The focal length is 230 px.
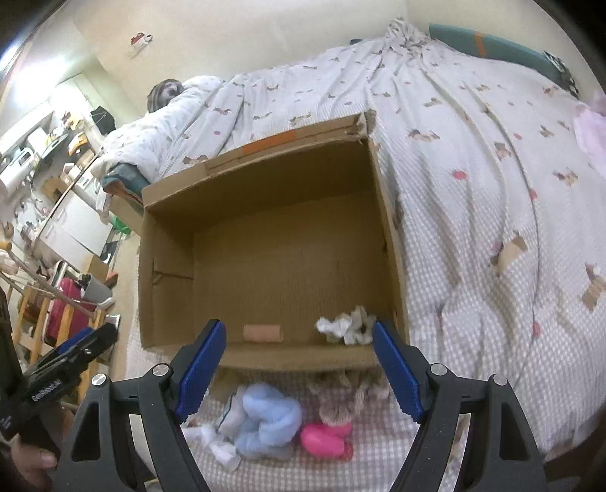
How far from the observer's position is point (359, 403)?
170 mm

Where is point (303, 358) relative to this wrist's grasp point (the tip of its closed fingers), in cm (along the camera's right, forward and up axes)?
(0.1, 5.9, -4.6)

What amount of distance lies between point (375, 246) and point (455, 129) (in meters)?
0.336

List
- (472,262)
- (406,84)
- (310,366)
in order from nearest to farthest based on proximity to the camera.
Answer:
1. (310,366)
2. (472,262)
3. (406,84)

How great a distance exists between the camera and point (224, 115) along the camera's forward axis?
692 mm

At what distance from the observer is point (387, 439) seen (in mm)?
162

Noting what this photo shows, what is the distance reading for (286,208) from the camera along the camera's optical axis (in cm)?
30.1

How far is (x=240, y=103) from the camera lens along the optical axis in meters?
0.752

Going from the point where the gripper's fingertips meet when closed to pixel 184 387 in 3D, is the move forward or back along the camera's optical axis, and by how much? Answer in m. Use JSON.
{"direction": "back", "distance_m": 0.064}

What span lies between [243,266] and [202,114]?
77.6 centimetres

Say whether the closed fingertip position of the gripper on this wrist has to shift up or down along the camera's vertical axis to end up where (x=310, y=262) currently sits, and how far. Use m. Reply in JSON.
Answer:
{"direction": "up", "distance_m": 0.036}

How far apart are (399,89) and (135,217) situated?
1.101 meters

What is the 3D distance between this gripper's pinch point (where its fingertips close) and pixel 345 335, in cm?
9.7

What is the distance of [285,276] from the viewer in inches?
11.22

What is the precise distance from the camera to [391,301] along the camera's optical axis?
0.772 feet

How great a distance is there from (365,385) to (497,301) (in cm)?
16.8

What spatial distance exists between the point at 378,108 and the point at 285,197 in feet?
1.329

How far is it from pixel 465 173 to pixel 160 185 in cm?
45.1

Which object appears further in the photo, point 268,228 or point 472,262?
point 268,228

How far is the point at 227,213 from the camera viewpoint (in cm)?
30.4

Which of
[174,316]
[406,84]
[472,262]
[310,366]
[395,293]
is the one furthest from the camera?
[406,84]

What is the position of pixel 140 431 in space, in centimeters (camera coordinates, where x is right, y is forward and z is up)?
(-25.3, 22.5, -26.6)

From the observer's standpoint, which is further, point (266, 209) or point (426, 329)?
point (266, 209)

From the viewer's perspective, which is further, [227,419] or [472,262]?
[472,262]

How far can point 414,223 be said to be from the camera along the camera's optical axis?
0.884ft

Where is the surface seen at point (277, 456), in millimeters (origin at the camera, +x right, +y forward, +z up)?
(-24, 168, -190)

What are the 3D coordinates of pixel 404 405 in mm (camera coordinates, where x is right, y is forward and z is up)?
(38, 67, -52)
